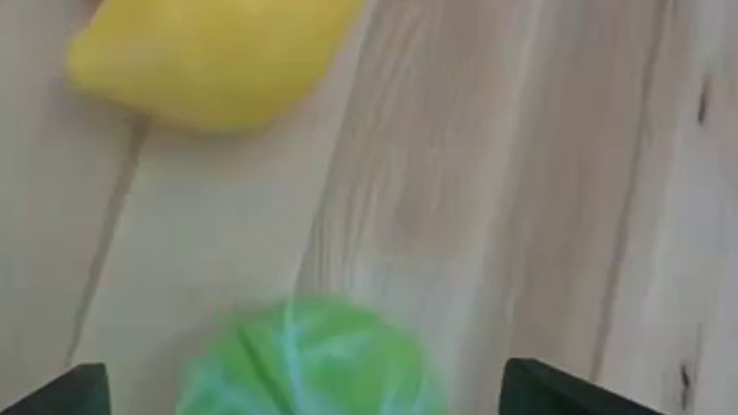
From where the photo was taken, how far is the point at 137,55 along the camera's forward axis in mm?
139

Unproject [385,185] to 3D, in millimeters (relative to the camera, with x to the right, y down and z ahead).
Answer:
(3, -5, 180)

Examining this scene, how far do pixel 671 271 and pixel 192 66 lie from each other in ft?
0.437

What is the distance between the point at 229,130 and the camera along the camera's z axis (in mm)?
156

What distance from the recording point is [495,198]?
0.188m

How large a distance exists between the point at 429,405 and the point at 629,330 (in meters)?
0.079

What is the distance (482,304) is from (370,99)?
5.7 cm

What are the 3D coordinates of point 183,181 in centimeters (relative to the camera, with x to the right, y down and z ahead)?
(-4.4, -0.6, 16.5)

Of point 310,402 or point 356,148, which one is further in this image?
point 356,148

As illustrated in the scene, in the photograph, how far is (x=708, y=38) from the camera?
0.720 ft

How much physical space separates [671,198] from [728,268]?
23mm

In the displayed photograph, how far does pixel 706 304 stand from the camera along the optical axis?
0.654 feet

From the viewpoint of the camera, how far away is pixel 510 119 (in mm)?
195

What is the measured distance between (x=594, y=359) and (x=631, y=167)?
5.2 cm

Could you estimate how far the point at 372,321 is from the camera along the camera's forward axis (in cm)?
13.5

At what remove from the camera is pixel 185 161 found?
166 millimetres

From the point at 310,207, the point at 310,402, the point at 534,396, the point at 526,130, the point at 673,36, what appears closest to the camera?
the point at 534,396

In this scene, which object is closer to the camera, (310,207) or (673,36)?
(310,207)

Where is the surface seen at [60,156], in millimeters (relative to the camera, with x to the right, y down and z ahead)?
(-71, -12, 158)

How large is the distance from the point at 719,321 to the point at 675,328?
0.013 meters

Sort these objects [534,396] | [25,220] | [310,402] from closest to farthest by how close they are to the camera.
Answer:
[534,396] < [310,402] < [25,220]

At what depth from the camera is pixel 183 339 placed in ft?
0.513

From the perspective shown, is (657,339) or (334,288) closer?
(334,288)
